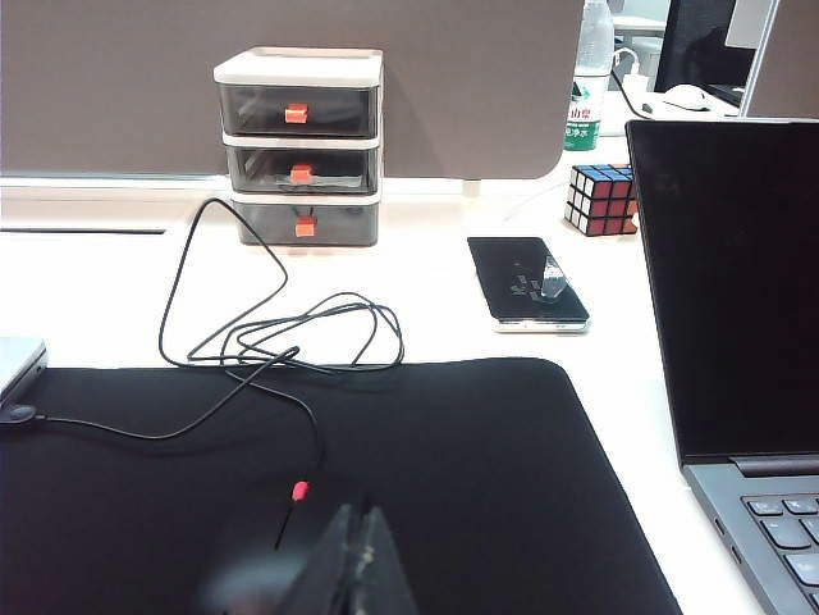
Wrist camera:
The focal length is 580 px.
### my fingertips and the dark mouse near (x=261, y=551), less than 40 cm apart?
yep

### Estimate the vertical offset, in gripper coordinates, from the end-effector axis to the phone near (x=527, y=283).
down by 15.3 cm

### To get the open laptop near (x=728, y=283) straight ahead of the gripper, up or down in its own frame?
down

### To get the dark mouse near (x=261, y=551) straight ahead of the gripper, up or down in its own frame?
down

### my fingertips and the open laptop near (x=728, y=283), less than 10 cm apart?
nope

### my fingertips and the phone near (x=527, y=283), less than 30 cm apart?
nope

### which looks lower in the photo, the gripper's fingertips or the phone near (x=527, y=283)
the gripper's fingertips

